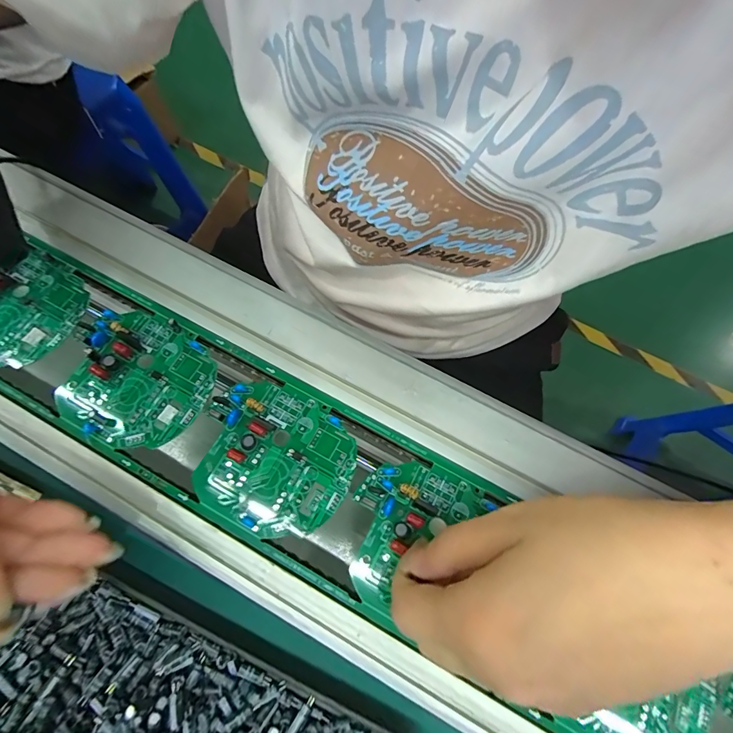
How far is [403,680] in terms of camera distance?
194 mm

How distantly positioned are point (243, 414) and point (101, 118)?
829mm

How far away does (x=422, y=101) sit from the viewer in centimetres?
19.7

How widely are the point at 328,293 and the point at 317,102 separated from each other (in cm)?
14.9

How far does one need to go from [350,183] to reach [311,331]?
0.312 feet

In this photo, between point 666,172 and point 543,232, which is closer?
point 666,172

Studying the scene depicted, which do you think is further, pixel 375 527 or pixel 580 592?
pixel 375 527

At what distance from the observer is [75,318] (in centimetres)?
26.7

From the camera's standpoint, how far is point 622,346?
112.3 centimetres

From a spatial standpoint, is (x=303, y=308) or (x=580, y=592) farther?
(x=303, y=308)

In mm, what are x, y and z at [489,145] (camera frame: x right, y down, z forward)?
(56, -102, 182)

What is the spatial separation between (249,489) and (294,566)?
0.162ft

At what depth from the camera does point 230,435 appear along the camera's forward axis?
24.2cm

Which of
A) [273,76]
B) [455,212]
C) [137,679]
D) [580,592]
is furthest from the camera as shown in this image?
[273,76]

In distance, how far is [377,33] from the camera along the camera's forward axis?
181 mm

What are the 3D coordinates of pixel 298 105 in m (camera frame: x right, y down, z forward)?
(-0.040, -0.154, 0.233)

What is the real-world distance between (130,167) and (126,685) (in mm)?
1323

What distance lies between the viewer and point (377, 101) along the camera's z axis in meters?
0.205

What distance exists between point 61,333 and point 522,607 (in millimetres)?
303

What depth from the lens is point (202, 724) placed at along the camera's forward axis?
0.157 metres

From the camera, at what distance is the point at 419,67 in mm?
181

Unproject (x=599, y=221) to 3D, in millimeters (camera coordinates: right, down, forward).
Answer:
(121, -75, 204)

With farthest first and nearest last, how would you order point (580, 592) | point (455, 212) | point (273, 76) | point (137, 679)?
point (273, 76) > point (455, 212) > point (137, 679) > point (580, 592)
